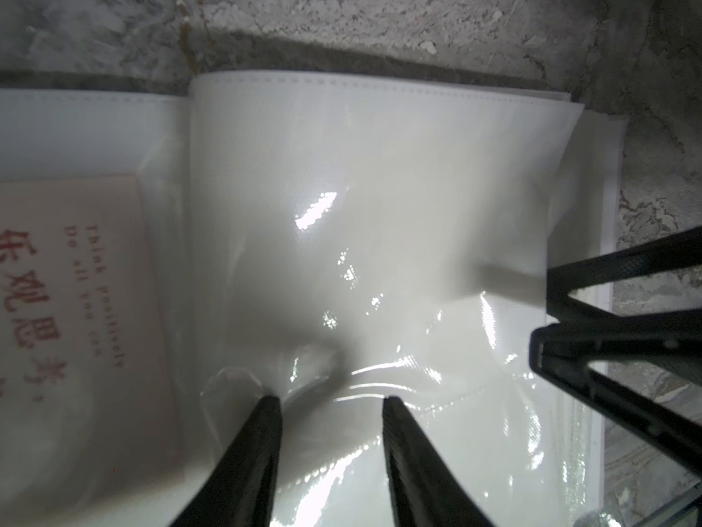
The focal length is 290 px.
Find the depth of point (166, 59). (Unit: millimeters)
Approx. 89 millimeters

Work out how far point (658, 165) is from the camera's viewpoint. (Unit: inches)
Approx. 8 inches

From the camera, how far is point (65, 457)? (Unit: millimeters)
Approx. 84 millimeters

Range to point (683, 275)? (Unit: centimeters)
Approx. 23 centimeters

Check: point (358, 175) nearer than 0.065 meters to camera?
Nope

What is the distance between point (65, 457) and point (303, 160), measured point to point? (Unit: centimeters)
Approx. 11 centimeters

